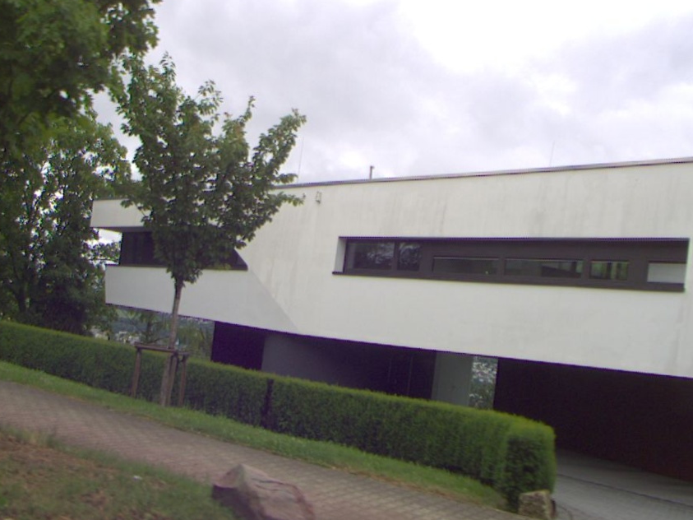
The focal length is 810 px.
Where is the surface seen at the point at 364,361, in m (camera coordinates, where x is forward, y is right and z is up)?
(25.64, 0.52, -3.08)

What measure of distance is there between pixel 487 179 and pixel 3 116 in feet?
52.5

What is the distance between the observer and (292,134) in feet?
48.1

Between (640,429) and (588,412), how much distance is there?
1975 mm

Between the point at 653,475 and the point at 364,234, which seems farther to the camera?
the point at 364,234

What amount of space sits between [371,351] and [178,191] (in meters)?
13.2

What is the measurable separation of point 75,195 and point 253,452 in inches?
1287

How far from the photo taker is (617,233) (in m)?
18.7

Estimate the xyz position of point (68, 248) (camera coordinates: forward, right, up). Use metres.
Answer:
(39.70, -14.03, 0.62)

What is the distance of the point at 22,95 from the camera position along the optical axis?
21.7ft

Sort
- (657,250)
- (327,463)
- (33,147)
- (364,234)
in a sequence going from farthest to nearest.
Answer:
(364,234)
(657,250)
(327,463)
(33,147)

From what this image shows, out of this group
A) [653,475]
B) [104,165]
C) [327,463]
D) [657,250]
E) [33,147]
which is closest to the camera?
[33,147]

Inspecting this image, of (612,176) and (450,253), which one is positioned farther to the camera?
(450,253)

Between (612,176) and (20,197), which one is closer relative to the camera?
(612,176)

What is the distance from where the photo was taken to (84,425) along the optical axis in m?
9.83

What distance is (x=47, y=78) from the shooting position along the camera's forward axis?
6495 mm

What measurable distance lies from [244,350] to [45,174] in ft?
52.9

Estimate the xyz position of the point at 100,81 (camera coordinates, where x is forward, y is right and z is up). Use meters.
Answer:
(6.30, -1.94, 1.35)

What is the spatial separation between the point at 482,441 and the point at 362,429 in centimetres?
422

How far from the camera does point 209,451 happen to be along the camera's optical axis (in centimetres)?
946

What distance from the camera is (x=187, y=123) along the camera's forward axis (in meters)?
13.4

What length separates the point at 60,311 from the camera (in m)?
40.4

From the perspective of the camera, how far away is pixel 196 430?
35.6ft
